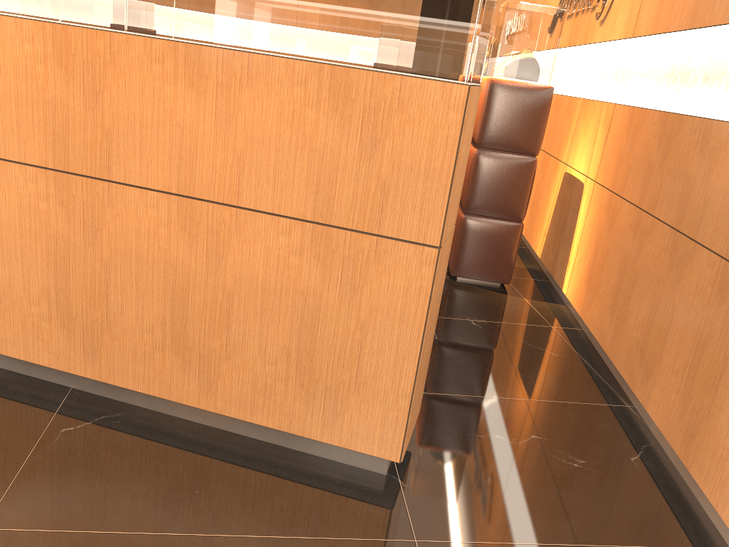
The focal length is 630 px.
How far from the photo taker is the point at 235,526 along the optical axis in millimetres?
2041

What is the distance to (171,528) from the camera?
1992 mm

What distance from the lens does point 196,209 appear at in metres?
2.24

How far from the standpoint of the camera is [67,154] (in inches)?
90.9

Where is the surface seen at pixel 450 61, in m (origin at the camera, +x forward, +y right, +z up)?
(1.90, 0.26, 0.64)

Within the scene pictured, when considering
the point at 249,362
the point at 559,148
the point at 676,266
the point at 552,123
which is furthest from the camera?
the point at 552,123

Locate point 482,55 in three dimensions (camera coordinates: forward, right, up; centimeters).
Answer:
(208, 39, 72)

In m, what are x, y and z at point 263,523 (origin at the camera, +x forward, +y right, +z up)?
(2.07, -0.33, -0.82)

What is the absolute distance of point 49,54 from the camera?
2.22 metres

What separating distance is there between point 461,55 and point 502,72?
2.68 meters

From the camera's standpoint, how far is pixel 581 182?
4565mm

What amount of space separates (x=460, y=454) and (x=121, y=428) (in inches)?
53.5

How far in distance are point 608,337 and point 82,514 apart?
111 inches

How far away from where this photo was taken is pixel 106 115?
7.30 ft

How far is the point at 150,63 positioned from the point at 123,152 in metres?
0.33

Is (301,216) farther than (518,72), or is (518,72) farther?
(518,72)

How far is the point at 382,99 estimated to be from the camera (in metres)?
1.97

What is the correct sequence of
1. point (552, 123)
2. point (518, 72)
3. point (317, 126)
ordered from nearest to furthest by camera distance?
point (317, 126), point (518, 72), point (552, 123)

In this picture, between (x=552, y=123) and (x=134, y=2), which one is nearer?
(x=134, y=2)

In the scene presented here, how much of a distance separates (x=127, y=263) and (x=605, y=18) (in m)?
3.90

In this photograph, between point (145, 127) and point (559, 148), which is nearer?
point (145, 127)

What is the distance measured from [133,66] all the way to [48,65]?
342 millimetres

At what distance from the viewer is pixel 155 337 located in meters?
2.43
